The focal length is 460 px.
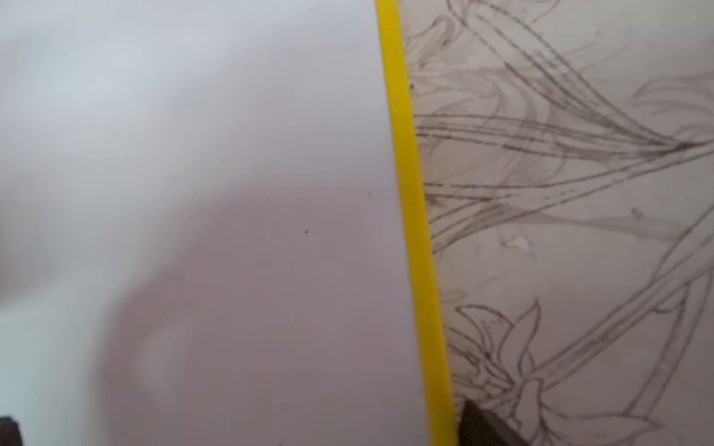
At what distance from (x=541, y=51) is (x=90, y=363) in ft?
0.463

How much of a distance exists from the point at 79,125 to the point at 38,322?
57mm

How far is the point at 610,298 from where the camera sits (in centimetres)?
11.8

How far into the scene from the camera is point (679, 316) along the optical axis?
0.384ft

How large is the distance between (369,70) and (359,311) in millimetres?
61

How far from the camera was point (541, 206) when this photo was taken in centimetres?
12.2

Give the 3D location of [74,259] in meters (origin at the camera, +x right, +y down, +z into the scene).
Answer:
(-0.082, 0.011, 0.119)

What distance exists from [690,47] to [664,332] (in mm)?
63

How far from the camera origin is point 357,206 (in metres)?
0.122

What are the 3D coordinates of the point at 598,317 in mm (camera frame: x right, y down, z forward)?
(49, 18, 117)

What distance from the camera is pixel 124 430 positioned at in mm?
111

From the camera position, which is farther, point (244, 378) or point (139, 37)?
point (139, 37)

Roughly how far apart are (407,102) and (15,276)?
0.123 metres

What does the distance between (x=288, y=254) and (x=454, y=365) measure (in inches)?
1.75

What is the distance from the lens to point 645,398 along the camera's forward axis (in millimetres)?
114

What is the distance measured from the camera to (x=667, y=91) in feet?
0.418

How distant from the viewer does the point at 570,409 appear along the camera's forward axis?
4.46 inches

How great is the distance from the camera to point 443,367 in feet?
0.376

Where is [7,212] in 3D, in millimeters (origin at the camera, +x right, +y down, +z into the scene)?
(-109, -2, 122)
